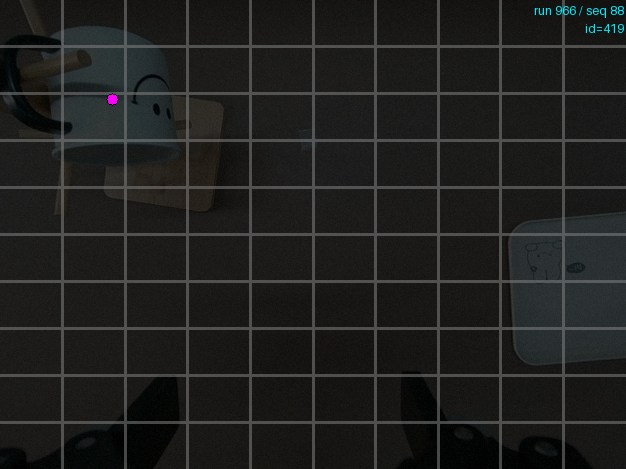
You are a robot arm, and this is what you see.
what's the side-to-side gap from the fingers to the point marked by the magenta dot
left: 13.6 cm
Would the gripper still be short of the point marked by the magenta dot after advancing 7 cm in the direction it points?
yes
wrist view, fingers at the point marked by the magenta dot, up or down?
up
